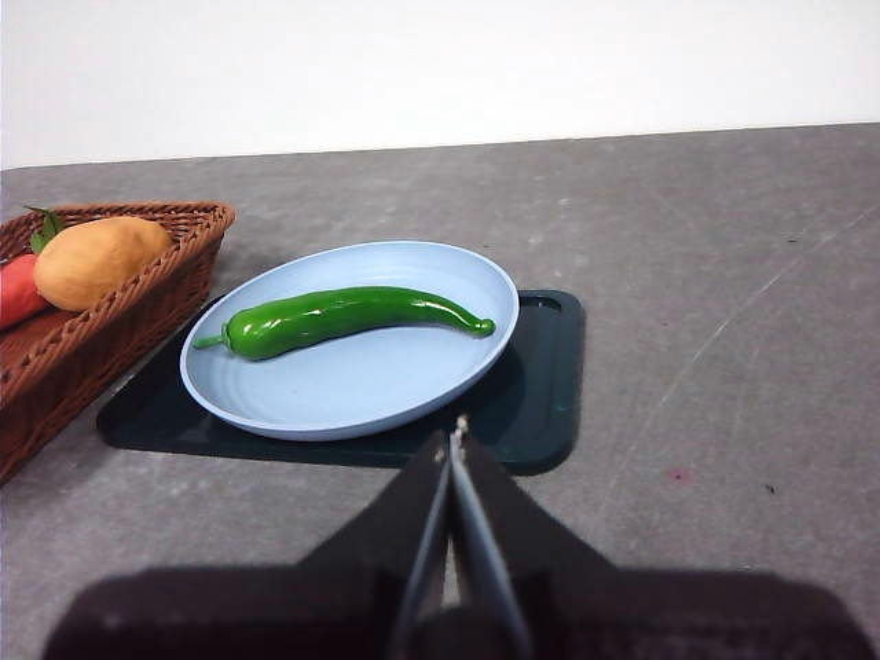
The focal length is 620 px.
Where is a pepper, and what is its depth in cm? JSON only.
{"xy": [272, 329], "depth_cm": 37.3}
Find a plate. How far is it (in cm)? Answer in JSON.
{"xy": [365, 384], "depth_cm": 35.5}
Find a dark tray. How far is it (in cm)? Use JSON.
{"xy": [520, 409], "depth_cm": 32.5}
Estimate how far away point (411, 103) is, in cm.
73.3
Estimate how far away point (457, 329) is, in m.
0.39
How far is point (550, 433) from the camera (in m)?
0.30
